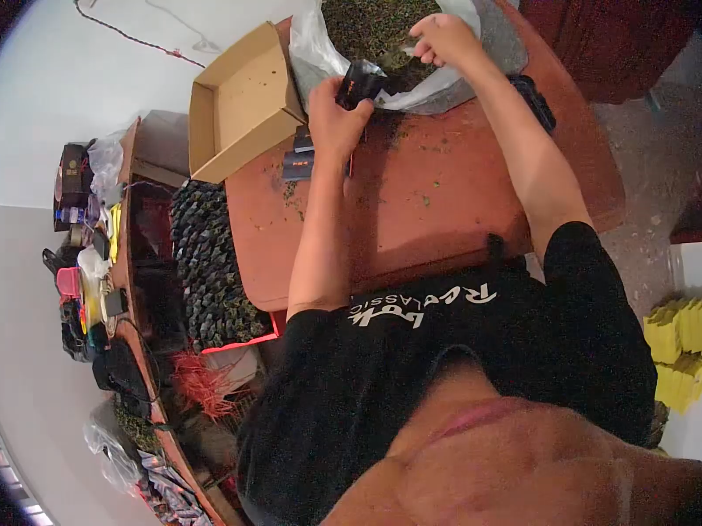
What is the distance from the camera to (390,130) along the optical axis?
40.2 cm

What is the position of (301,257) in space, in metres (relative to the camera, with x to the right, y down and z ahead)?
(-0.066, -0.007, 0.359)

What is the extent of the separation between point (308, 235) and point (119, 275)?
0.735m

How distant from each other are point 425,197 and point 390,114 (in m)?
0.156

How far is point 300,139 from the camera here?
44.8 cm

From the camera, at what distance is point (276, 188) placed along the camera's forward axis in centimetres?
49.1

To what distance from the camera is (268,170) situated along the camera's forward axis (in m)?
0.496

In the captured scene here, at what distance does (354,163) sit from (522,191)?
26.7 cm

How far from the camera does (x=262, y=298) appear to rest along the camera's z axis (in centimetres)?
55.2

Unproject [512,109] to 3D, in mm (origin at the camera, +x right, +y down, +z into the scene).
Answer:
(183, -175, 229)

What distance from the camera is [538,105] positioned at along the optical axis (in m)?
0.299

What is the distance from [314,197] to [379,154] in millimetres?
146

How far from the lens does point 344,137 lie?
1.059 feet

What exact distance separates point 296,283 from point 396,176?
0.735 ft

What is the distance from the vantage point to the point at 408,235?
0.408 metres

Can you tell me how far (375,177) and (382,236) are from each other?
95mm

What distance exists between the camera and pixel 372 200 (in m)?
0.423

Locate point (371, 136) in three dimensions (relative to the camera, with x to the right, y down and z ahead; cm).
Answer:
(3.3, -21.1, 41.3)
